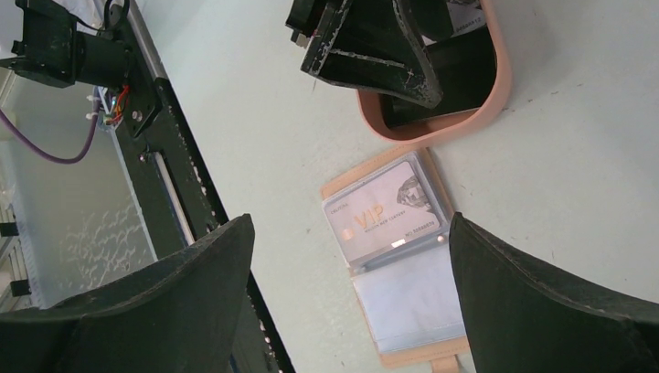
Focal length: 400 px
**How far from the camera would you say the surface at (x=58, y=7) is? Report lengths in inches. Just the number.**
18.0

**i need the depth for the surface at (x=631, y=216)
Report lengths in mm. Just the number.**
219

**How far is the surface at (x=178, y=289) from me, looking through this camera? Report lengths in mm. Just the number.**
88

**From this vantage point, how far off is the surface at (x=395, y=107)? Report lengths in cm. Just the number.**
29.8

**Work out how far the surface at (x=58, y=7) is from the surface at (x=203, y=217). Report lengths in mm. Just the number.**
287

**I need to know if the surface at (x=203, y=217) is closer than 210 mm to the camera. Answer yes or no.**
no

